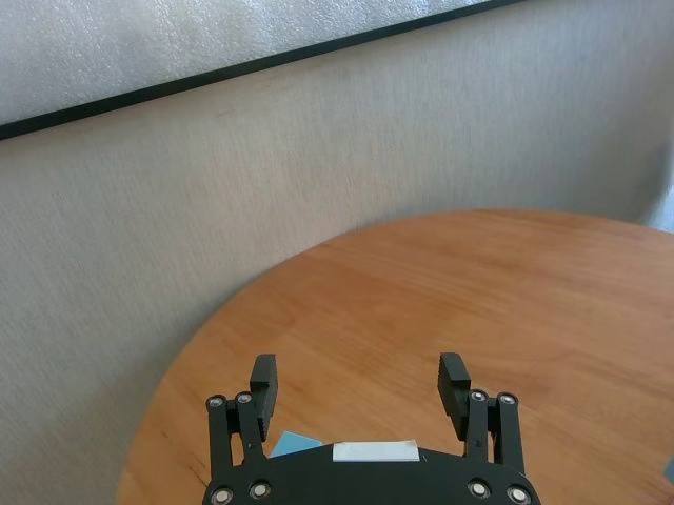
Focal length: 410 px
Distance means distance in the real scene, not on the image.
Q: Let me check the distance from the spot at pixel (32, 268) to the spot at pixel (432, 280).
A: about 16.4 in
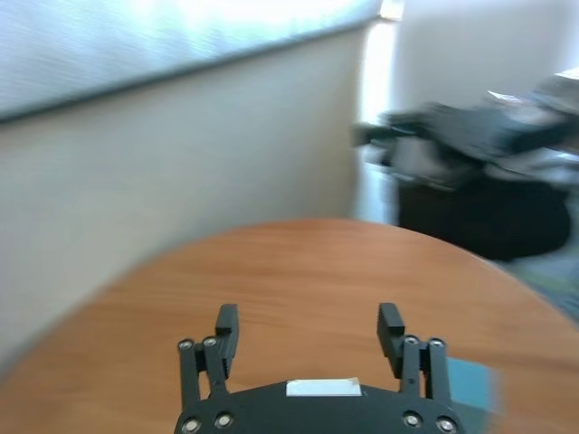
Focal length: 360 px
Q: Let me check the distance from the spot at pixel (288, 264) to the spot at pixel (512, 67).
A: about 42.6 in
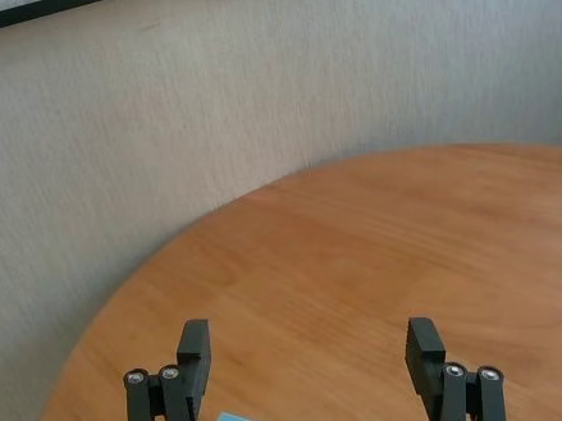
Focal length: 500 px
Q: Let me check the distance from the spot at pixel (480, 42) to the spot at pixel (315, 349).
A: about 20.7 in
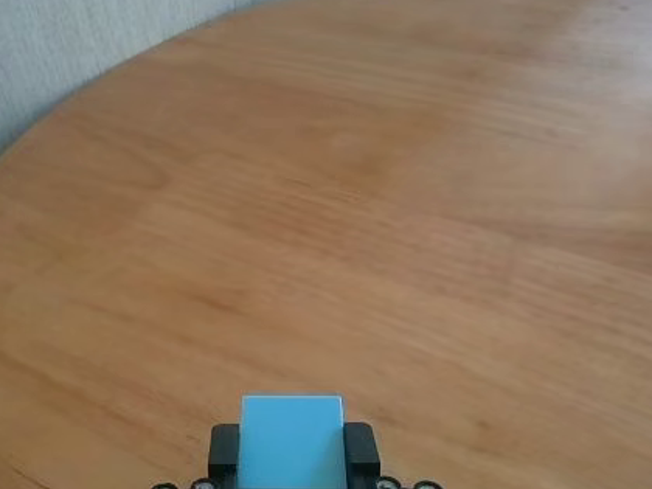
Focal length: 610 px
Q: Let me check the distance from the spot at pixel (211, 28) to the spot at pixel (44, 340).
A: about 11.1 in
